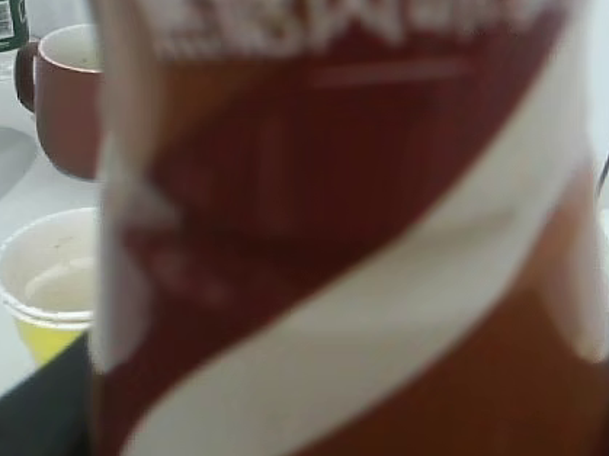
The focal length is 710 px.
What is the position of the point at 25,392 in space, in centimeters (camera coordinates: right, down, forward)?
(-3.2, 1.9, 8.8)

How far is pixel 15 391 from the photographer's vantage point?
0.089 meters

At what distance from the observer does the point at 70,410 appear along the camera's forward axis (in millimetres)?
83

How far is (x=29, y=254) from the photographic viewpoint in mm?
315

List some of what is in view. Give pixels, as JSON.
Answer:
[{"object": "brown coffee bottle", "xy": [353, 217]}]

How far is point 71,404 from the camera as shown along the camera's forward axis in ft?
0.276

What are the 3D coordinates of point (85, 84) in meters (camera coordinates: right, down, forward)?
(-0.133, -0.088, 0.444)

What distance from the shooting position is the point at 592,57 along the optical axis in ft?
1.450

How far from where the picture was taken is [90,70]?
1.590ft

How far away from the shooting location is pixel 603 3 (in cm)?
42.1

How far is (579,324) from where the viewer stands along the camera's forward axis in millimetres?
95
